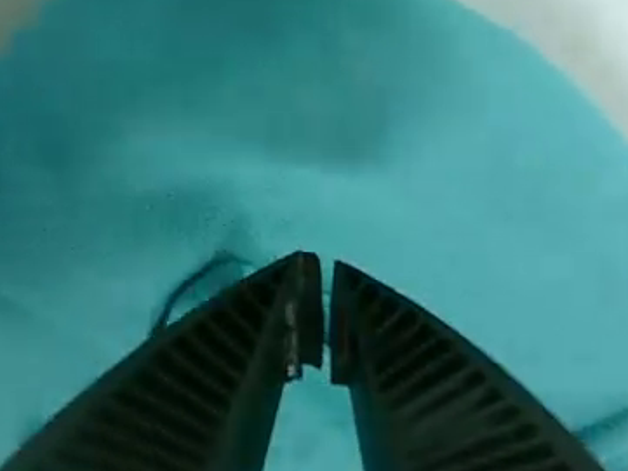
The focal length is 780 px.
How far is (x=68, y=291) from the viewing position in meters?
0.161

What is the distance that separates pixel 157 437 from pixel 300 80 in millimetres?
79

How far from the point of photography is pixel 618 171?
6.24 inches

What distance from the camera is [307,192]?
159mm

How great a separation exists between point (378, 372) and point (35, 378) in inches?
3.67

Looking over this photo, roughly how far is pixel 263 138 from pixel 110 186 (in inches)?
1.23

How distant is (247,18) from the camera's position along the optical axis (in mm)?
148

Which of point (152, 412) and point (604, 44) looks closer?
point (152, 412)

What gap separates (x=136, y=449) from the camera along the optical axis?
92 millimetres

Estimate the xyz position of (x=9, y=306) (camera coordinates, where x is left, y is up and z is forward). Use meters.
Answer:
(0.061, -0.014, 0.163)

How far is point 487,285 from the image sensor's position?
17.0 cm

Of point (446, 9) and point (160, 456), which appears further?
point (446, 9)

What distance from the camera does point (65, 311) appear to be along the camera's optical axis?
6.42 inches

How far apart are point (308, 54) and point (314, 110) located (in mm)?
11

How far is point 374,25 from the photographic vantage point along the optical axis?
0.475 feet

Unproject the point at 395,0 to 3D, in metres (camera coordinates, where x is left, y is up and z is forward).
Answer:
(-0.015, 0.044, 0.143)

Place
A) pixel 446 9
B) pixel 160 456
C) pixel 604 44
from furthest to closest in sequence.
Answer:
pixel 604 44, pixel 446 9, pixel 160 456

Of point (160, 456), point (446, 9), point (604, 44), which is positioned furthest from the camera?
point (604, 44)

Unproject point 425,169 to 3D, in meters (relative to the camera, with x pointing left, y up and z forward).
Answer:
(-0.023, 0.013, 0.157)

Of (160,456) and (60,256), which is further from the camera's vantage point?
(60,256)

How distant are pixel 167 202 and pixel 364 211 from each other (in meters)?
0.039

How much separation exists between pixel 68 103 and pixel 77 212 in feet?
0.070

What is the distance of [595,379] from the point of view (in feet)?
0.585
